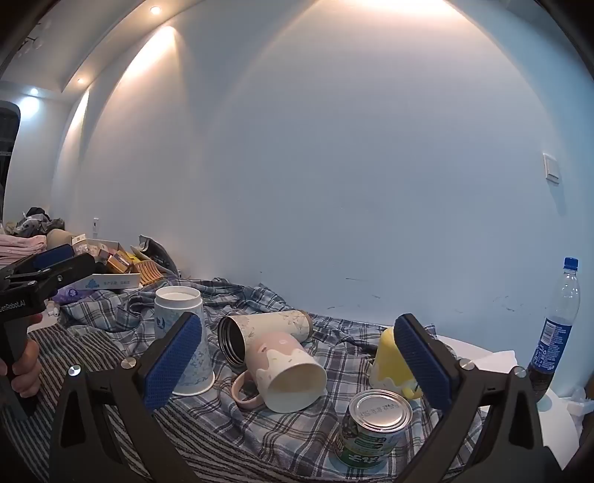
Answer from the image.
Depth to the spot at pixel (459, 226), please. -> 483 mm.
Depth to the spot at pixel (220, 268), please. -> 690 mm.
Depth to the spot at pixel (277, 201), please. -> 623 mm.
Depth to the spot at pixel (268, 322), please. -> 355 mm.
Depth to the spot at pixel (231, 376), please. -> 274 mm.
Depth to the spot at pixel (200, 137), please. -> 694 mm.
